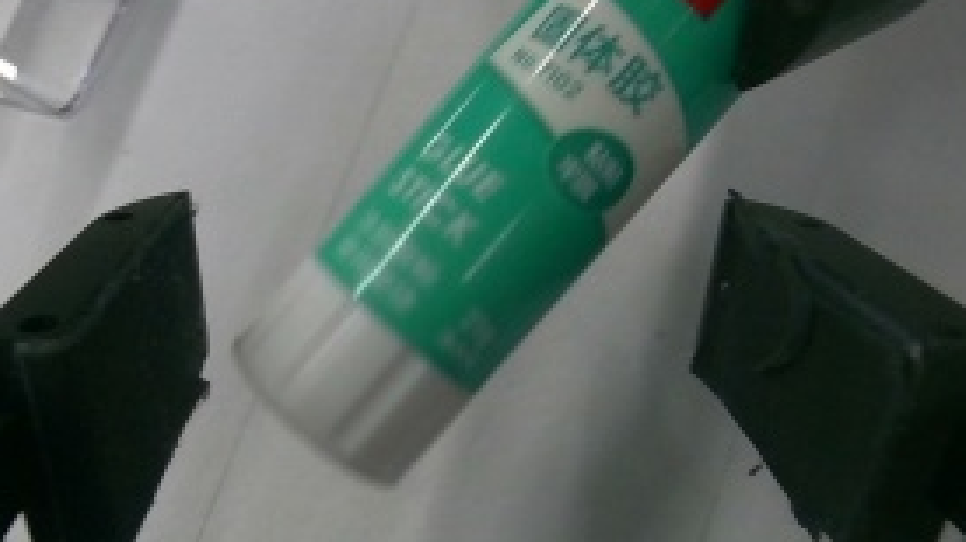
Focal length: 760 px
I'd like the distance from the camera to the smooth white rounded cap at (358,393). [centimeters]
7.9cm.
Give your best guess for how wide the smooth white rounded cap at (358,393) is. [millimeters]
15mm.
